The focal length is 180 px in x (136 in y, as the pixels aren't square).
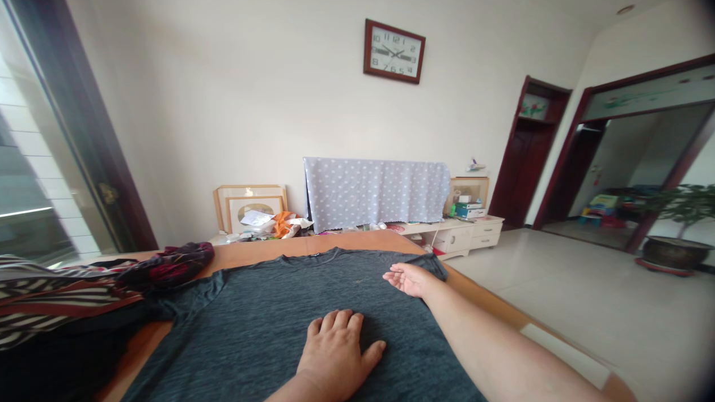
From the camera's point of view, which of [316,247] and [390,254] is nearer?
[390,254]

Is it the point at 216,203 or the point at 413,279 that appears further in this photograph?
the point at 216,203

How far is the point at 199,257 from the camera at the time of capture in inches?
23.66

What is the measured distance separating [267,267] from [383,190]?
3.727ft

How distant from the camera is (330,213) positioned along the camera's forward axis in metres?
1.458

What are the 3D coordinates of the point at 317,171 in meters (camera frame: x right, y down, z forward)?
(-0.288, -0.276, 1.299)

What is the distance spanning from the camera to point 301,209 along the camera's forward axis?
1538mm

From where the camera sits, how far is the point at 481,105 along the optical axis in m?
1.914

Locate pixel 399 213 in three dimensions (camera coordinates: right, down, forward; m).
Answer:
(0.389, 0.155, 1.658)

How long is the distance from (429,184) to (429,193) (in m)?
0.121

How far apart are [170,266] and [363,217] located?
1183 mm

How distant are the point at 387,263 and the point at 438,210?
4.815ft

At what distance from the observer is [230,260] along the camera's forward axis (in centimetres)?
62.2

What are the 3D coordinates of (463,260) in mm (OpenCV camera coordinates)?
(1212, 907, 2025)

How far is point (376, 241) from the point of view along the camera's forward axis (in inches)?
31.61

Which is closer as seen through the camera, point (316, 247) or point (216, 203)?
point (316, 247)

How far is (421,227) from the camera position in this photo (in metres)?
1.684

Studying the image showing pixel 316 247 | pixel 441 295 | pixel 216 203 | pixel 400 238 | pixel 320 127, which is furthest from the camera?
pixel 320 127

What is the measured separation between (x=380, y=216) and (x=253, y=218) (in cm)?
104.7

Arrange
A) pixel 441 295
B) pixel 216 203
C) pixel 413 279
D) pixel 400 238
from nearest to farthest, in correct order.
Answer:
pixel 441 295
pixel 413 279
pixel 400 238
pixel 216 203

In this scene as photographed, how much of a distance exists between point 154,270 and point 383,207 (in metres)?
1.361

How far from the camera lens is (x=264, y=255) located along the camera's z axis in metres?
0.666

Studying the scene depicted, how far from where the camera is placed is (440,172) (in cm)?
170.5
